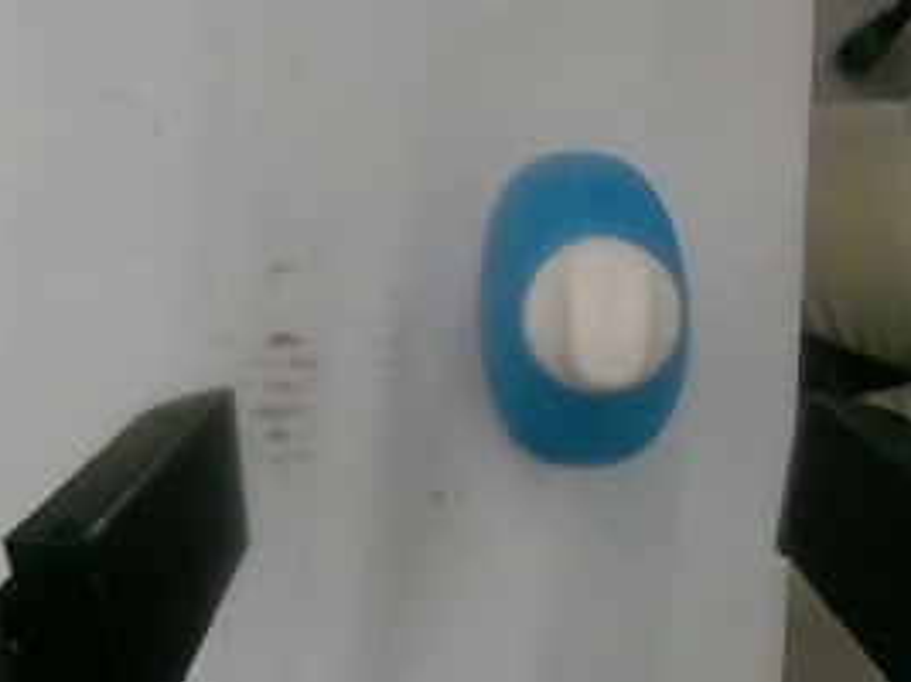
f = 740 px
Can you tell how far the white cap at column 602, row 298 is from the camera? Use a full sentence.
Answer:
In this image, the depth of the white cap at column 602, row 298 is roughly 0.150 m.
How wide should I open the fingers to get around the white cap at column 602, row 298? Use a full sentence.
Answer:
The real-world width of the white cap at column 602, row 298 is close to 0.033 m.
